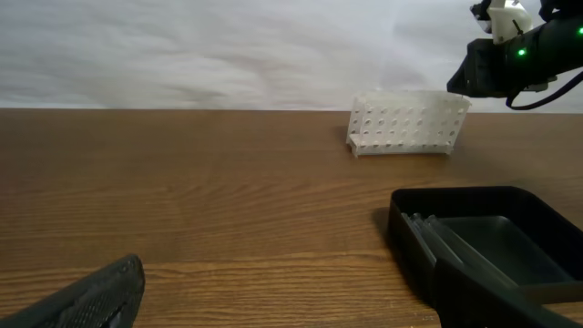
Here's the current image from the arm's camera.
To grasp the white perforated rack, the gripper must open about 3.9 inches.
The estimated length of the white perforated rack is 7.1 inches.
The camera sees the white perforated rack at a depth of 18.0 inches.
